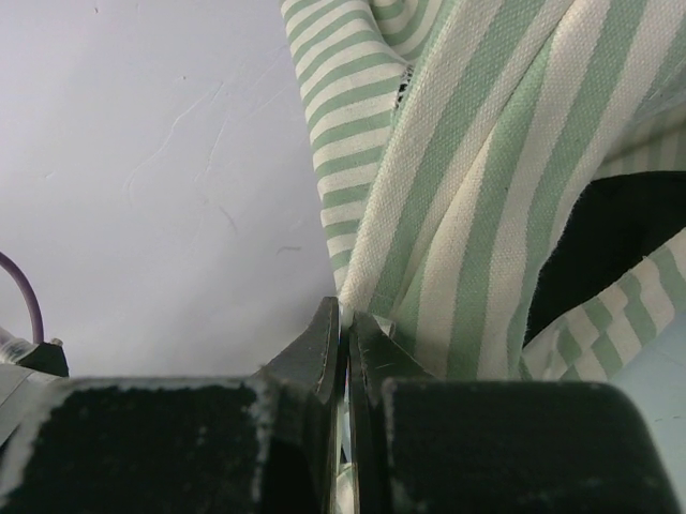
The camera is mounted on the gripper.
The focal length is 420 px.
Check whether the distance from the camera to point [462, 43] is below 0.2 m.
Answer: Yes.
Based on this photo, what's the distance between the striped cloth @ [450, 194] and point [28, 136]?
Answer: 0.530 m.
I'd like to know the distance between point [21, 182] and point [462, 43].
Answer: 0.557 m.
